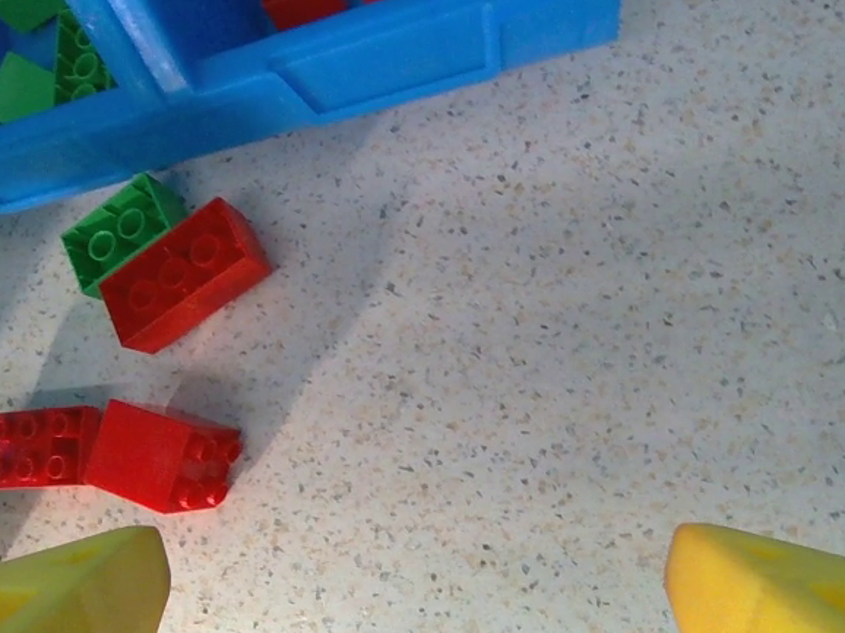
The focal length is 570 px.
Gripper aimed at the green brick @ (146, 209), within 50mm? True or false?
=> False
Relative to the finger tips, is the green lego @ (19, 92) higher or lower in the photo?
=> The green lego @ (19, 92) is higher in the photo.
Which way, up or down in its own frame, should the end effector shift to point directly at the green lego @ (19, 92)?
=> In the gripper's own frame, the vertical direction toward the green lego @ (19, 92) is up.
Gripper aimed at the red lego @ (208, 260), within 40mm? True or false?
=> False
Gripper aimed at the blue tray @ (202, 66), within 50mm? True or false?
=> False
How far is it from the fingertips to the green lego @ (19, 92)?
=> From the end effector fingertips to the green lego @ (19, 92) it is 28.7cm.
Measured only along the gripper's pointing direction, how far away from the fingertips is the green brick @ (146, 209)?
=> Looking down the gripper's axis, the fingertips are behind the green brick @ (146, 209) by 17.6cm.
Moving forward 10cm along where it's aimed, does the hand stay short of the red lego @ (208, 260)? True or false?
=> True
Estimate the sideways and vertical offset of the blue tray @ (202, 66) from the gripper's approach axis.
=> To center the blue tray @ (202, 66) on the tool axis, the gripper moves 7.3cm left and 7.1cm up.
